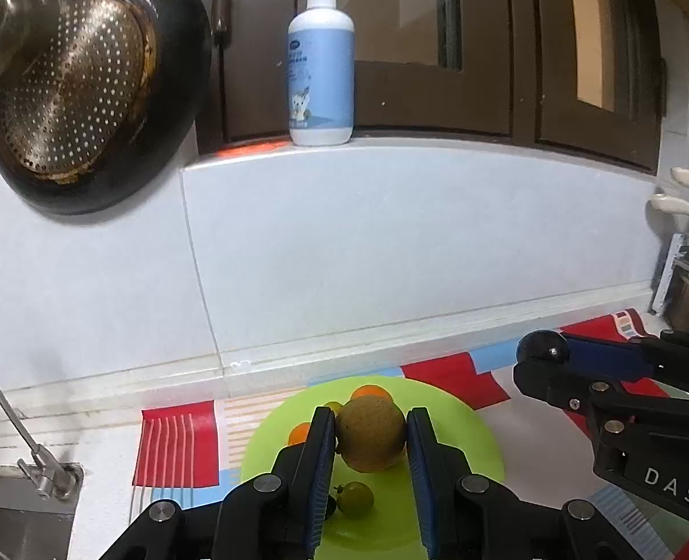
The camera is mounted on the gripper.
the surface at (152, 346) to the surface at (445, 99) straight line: 40.7 centimetres
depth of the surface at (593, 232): 38.9 centimetres
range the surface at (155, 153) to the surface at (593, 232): 50.3 centimetres
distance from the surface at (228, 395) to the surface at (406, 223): 24.7 centimetres
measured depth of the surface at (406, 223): 32.9 centimetres
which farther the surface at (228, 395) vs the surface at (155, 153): The surface at (228, 395)
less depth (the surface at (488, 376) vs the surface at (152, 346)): The surface at (152, 346)
